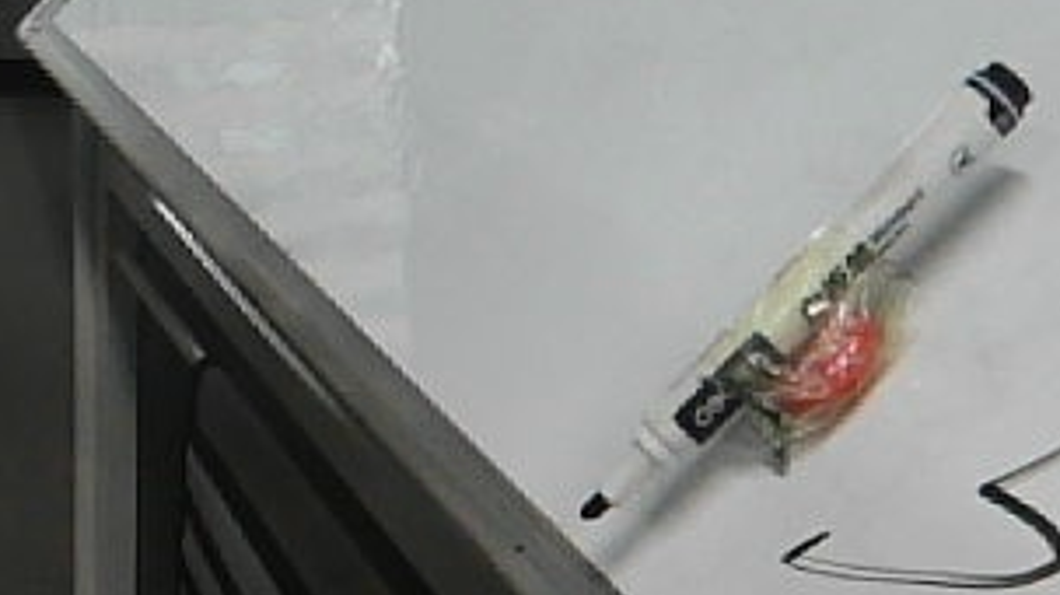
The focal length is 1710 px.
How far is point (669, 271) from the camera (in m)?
0.452
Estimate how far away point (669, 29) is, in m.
0.518
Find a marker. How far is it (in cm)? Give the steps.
Pixel: (977, 117)
Edges: (586, 520), (1017, 75)
Size in pixels = sqrt((1017 - 586)^2 + (520 - 75)^2) = 620 px
Physical size ≈ 13.7 cm
Distance = focal length * physical size / size in pixels = 1710 * 13.7 / 620 = 37.8 cm
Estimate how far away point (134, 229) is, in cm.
91.3
